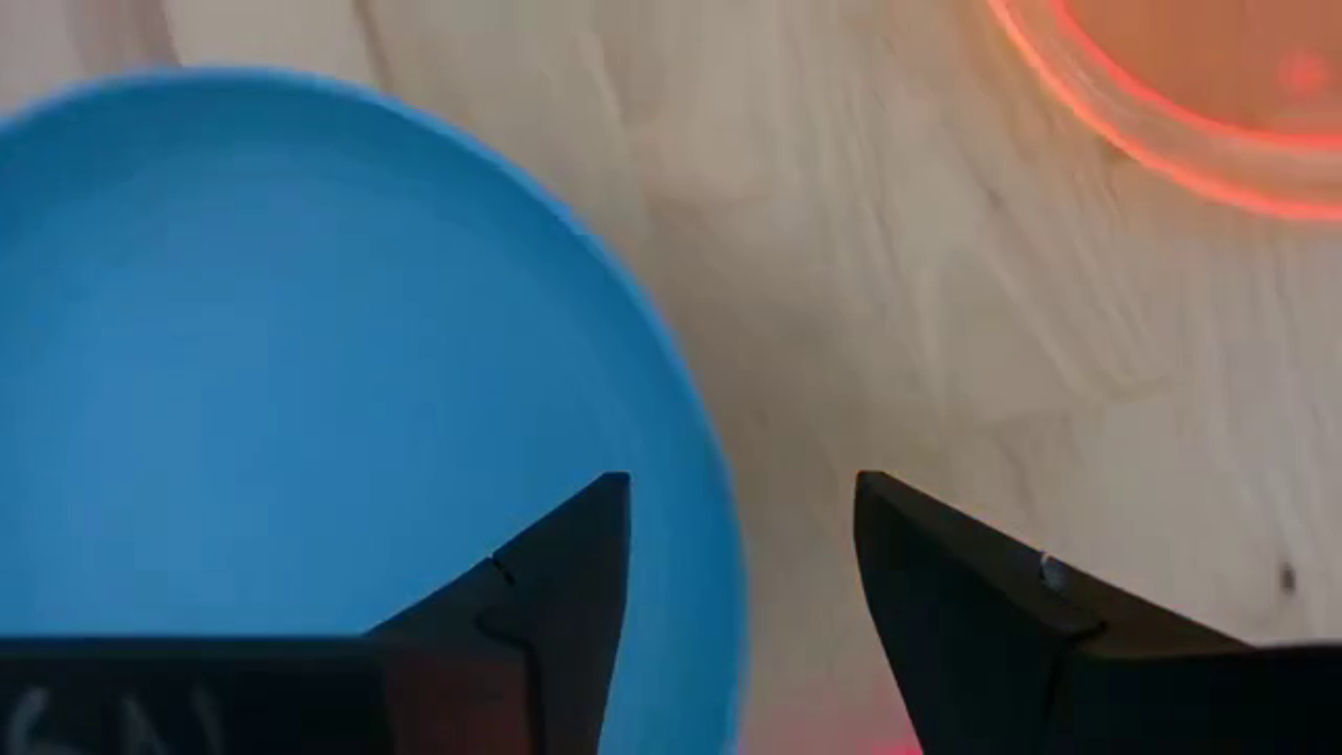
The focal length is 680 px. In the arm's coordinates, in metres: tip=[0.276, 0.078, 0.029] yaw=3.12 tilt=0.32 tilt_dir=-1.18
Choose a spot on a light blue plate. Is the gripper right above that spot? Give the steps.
Light blue plate: at (338, 353)
Where the gripper would land: (745, 457)
Offset right in the picture ≈ -0.091 m
Offset up in the picture ≈ 0.022 m
Picture right, in the arm's axes = (cos(yaw), sin(yaw)) = (cos(3.12), sin(3.12)) = (-1.000, 0.022)
Picture up, in the arm's axes = (-sin(yaw), cos(yaw)) = (-0.022, -1.000)
Move = offset right × picture right + offset up × picture up = -0.091 × (-1.000, 0.022) + 0.022 × (-0.022, -1.000) = (0.091, -0.024) m
New position = tip + move = (0.276, 0.078) + (0.091, -0.024) = (0.367, 0.054) m
Length of the move = √(0.091² + (-0.024)²) = 0.094 m
Lined up (within 0.02 m)? 0.094 ≥ 0.02, so no
